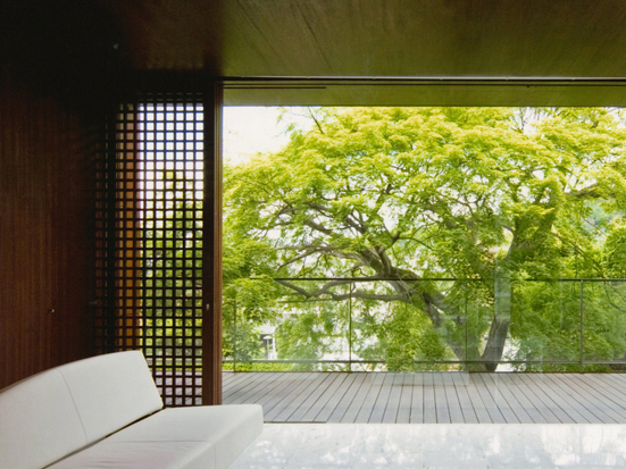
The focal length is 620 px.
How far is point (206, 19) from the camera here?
3.49 meters

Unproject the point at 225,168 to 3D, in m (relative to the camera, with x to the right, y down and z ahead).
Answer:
(-0.88, -0.68, 6.73)

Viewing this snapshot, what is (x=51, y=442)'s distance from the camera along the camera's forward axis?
2.69 meters

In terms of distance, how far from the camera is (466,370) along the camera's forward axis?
529 centimetres

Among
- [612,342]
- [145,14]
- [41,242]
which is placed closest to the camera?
[145,14]

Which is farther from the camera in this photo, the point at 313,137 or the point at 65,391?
the point at 313,137

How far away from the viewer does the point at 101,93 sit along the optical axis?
4723 mm

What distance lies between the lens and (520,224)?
5680 mm

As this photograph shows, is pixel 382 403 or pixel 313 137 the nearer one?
pixel 382 403

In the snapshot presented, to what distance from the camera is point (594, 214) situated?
225 inches

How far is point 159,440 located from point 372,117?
15.1 feet

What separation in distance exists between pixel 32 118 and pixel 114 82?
2.43ft

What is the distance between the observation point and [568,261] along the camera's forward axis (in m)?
5.43

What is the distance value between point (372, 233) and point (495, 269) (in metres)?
1.36

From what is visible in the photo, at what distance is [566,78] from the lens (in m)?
4.09

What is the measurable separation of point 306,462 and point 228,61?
254 cm

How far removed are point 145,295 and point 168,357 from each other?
46cm

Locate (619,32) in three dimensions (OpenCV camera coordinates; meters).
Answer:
(1.69, -1.12, 3.31)

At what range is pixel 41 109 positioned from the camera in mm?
4187

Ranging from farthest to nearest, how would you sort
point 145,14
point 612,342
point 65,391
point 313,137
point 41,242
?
1. point 313,137
2. point 612,342
3. point 41,242
4. point 145,14
5. point 65,391

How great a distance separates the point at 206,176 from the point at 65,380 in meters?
1.92

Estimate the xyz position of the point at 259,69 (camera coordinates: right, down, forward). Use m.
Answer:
(-0.33, -1.07, 4.22)
